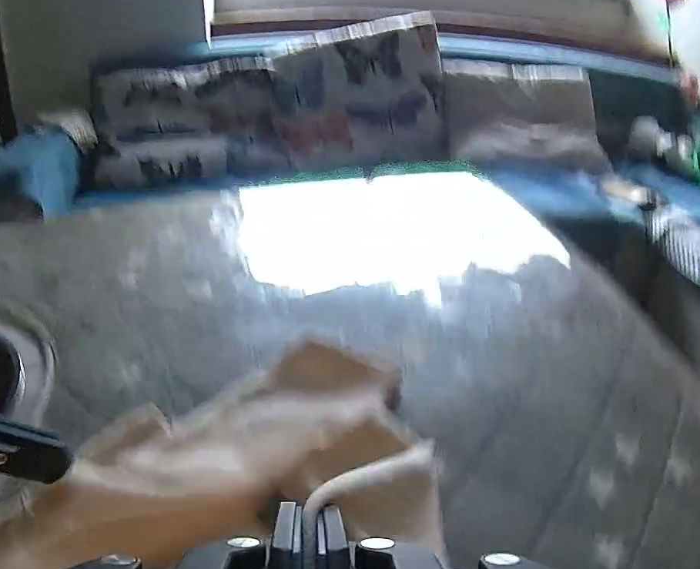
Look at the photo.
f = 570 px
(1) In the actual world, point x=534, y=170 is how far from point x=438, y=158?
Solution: 0.32 metres
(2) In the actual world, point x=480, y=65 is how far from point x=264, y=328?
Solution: 1.80 metres
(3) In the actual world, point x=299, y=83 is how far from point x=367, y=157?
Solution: 0.32 metres
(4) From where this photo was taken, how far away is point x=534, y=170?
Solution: Somewhere near 1.77 metres.
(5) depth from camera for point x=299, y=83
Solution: Point x=299, y=83 sits about 1.76 metres away.
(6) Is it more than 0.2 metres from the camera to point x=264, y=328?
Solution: yes
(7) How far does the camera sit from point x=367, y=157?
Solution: I'd estimate 1.81 metres.
